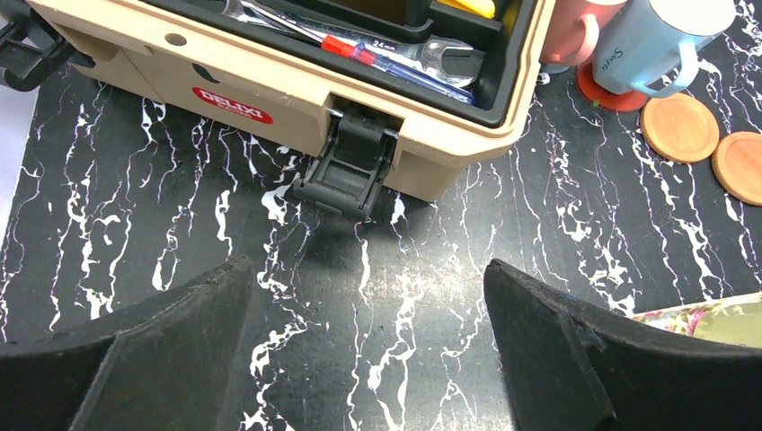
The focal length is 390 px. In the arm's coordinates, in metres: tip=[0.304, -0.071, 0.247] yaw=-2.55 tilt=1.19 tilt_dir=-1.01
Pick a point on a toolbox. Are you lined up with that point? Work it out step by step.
Toolbox: pixel (387, 134)
Spot straight below the gripper: (353, 312)
Error right in the image: about 0.018 m
Error up in the image: about 0.101 m
Image right, in the arm's axes = (cos(yaw), sin(yaw)) = (cos(-2.55), sin(-2.55)) = (-0.830, -0.558)
Image up, in the arm's axes = (-sin(yaw), cos(yaw)) = (0.558, -0.830)
Move = error right * image right + error up * image up = 0.018 * (-0.830, -0.558) + 0.101 * (0.558, -0.830) = (0.041, -0.094) m
Goal = tip + move = (0.304, -0.071) + (0.041, -0.094) = (0.345, -0.165) m
Length of the move = sqrt(0.041^2 + (-0.094)^2) = 0.103 m
Lined up (within 0.02 m)? 0.103 >= 0.02, so no
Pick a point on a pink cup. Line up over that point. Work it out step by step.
Pink cup: pixel (562, 53)
Spot straight below the gripper: (353, 312)
Error right in the image: about 0.217 m
Error up in the image: about 0.266 m
Image right, in the arm's axes = (cos(yaw), sin(yaw)) = (cos(-2.55), sin(-2.55)) = (-0.830, -0.558)
Image up, in the arm's axes = (-sin(yaw), cos(yaw)) = (0.558, -0.830)
Move = error right * image right + error up * image up = 0.217 * (-0.830, -0.558) + 0.266 * (0.558, -0.830) = (-0.032, -0.342) m
Goal = tip + move = (0.304, -0.071) + (-0.032, -0.342) = (0.272, -0.413) m
Length of the move = sqrt((-0.032)^2 + (-0.342)^2) = 0.343 m
Lined up before the move (within 0.02 m)? 0.343 >= 0.02, so no
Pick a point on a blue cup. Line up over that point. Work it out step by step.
Blue cup: pixel (654, 38)
Spot straight below the gripper: (353, 312)
Error right in the image: about 0.278 m
Error up in the image: about 0.246 m
Image right, in the arm's axes = (cos(yaw), sin(yaw)) = (cos(-2.55), sin(-2.55)) = (-0.830, -0.558)
Image up, in the arm's axes = (-sin(yaw), cos(yaw)) = (0.558, -0.830)
Move = error right * image right + error up * image up = 0.278 * (-0.830, -0.558) + 0.246 * (0.558, -0.830) = (-0.093, -0.359) m
Goal = tip + move = (0.304, -0.071) + (-0.093, -0.359) = (0.211, -0.430) m
Length of the move = sqrt((-0.093)^2 + (-0.359)^2) = 0.371 m
Lined up before the move (within 0.02 m)? 0.371 >= 0.02, so no
